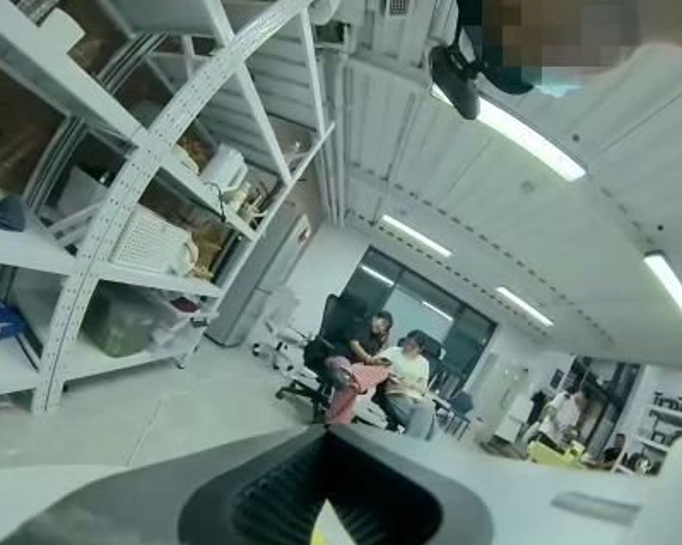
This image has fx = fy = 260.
Prompt: Quick one: the surface at (x=431, y=243) or the surface at (x=458, y=127), which is farther out from the camera?
Response: surface at (x=431, y=243)

Prompt: Quick one: the surface at (x=258, y=318) or the surface at (x=469, y=429), which is farther out from the camera?
Response: surface at (x=469, y=429)

Prompt: Quick one: the surface at (x=506, y=405) or the surface at (x=241, y=286), which is farther out from the camera?
Response: surface at (x=506, y=405)

